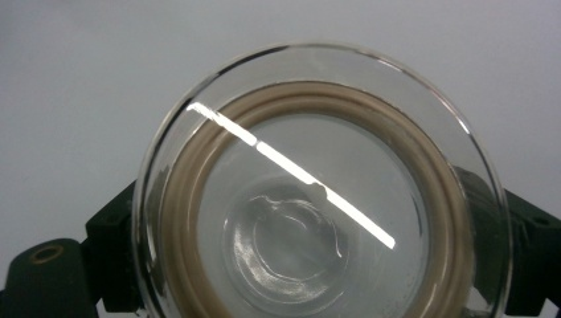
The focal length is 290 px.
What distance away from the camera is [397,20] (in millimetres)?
246

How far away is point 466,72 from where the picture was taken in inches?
8.97

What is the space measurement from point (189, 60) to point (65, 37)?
10.3 cm

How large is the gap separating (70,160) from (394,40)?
0.851 feet

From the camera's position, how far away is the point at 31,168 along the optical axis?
187mm

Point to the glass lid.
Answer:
(318, 199)

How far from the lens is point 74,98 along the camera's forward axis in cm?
20.8

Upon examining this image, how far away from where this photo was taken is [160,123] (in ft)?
0.66

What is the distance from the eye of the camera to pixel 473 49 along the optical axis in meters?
0.24

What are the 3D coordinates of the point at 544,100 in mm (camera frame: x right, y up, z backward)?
(203, 45, -220)

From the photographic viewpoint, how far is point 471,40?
0.789 feet

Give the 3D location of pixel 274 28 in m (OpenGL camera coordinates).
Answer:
(-0.005, 0.108, -0.239)

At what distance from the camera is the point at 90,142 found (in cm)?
19.6

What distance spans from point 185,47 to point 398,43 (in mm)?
174

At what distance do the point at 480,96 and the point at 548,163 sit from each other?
0.06 metres
